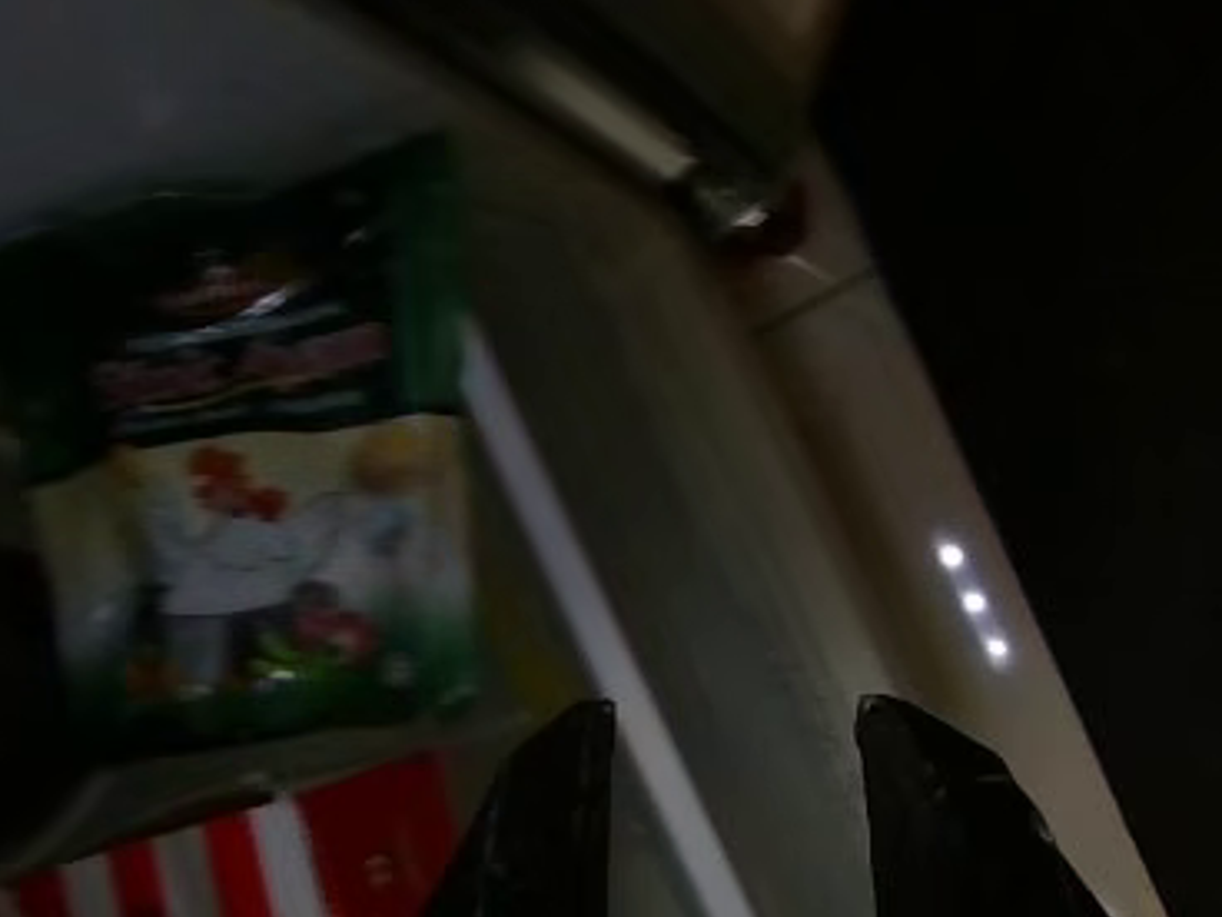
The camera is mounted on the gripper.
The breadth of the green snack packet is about 12.2 centimeters.
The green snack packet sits 36.8 centimeters from the camera.
